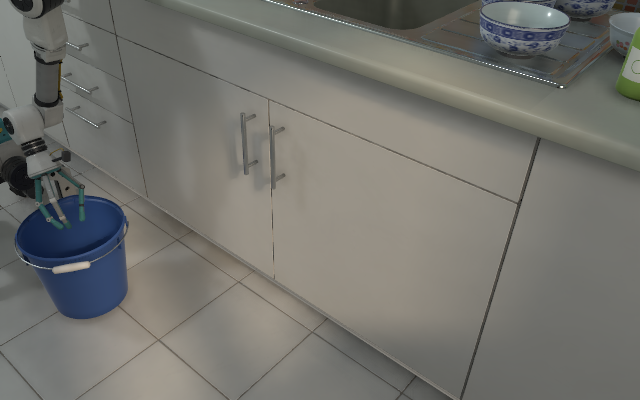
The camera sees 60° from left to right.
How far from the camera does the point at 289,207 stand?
138.0cm

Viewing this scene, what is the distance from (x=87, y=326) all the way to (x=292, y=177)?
76.0cm

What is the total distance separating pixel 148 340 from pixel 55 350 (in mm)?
244

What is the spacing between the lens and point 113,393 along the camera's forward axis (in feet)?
4.542

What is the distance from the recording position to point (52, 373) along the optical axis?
1.427 metres

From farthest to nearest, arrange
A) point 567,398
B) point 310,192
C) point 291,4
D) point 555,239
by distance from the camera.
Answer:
point 310,192 → point 291,4 → point 567,398 → point 555,239

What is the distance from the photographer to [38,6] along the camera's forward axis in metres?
1.207

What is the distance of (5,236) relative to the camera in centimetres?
186.0

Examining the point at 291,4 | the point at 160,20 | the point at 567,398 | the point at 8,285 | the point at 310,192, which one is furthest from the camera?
the point at 8,285

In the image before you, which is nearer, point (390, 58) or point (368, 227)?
point (390, 58)

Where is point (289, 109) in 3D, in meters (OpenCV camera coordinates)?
(-0.068, -0.201, 1.218)

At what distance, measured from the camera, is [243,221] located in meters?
1.551

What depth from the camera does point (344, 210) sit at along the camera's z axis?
1.248 metres

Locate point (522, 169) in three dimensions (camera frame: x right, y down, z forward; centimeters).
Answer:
(33.6, -5.1, 91.1)

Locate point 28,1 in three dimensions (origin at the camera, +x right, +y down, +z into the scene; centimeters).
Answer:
(-63.7, -43.4, 120.0)

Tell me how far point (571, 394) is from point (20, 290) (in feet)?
4.981

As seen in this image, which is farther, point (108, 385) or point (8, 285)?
point (8, 285)

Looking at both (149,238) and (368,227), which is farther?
(149,238)

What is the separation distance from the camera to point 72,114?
1.986 metres

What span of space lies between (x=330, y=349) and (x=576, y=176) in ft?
2.880

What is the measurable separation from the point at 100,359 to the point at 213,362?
0.302m

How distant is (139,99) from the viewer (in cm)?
162.6

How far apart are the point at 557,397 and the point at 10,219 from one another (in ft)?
5.920
